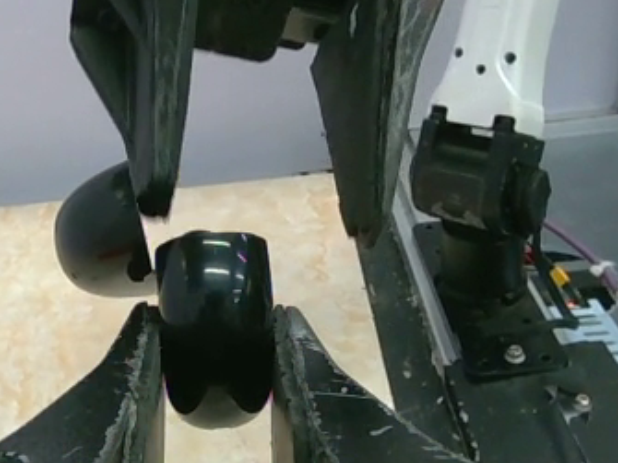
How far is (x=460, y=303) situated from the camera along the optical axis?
0.567 meters

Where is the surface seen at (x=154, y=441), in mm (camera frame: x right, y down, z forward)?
(-24, 33, 111)

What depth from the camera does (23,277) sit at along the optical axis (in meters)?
0.654

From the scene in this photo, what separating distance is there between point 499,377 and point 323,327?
0.135 metres

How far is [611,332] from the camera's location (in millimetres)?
541

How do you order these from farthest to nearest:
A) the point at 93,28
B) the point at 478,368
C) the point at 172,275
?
the point at 478,368
the point at 93,28
the point at 172,275

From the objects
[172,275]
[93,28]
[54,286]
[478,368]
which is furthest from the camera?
[54,286]

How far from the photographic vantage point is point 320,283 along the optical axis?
0.623 m

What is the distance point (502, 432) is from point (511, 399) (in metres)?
0.030

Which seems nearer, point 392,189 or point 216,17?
point 392,189

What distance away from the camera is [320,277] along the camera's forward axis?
2.063ft

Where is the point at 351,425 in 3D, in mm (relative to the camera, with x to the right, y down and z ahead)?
(5, 24, 92)

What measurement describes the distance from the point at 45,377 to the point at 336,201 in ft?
1.102

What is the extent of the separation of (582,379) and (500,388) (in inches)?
2.07

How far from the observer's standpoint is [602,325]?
551 mm

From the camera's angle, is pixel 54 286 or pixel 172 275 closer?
pixel 172 275

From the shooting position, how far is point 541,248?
64.3 centimetres

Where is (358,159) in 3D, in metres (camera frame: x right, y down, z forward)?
(0.011, -0.017, 0.170)

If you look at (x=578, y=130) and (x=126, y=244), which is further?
(x=578, y=130)

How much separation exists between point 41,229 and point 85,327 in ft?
0.618

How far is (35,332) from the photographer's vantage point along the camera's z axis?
23.01 inches

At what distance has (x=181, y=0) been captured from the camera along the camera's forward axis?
0.148 meters

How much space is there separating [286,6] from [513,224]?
337mm
